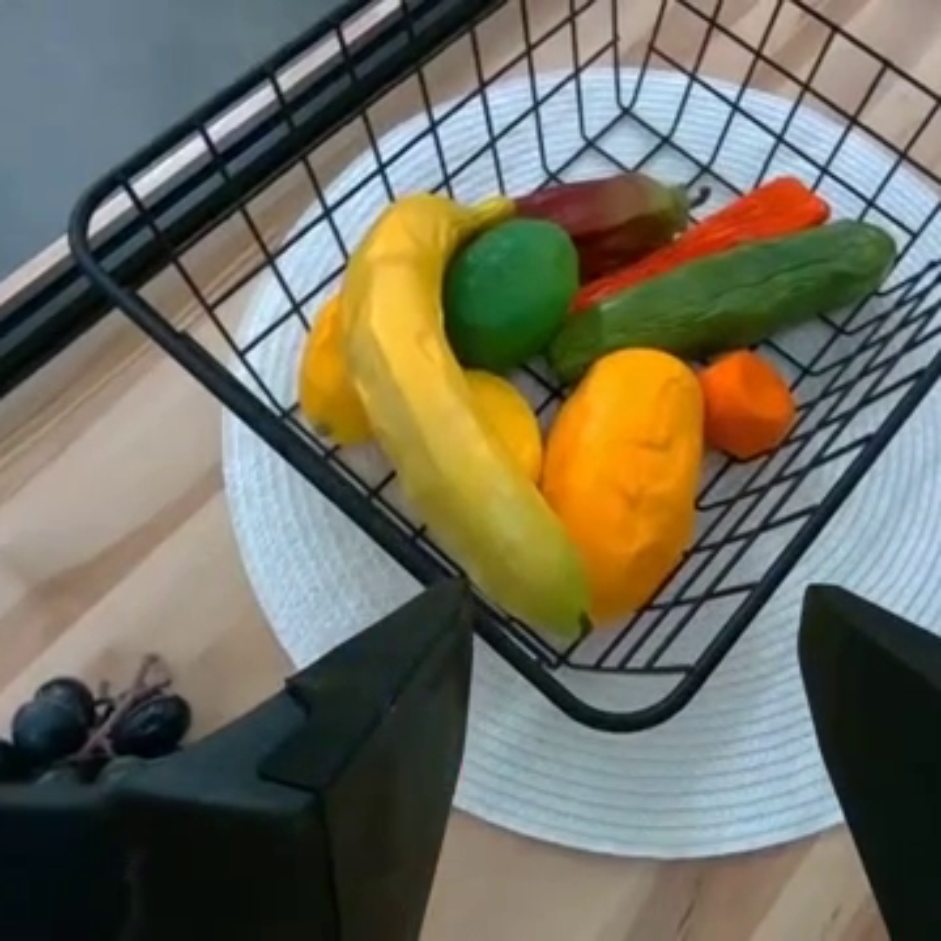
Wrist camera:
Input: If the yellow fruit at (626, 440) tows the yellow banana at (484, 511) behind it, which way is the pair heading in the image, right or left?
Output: right
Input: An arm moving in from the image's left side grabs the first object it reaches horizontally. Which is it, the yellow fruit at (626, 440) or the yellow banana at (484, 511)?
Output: the yellow banana
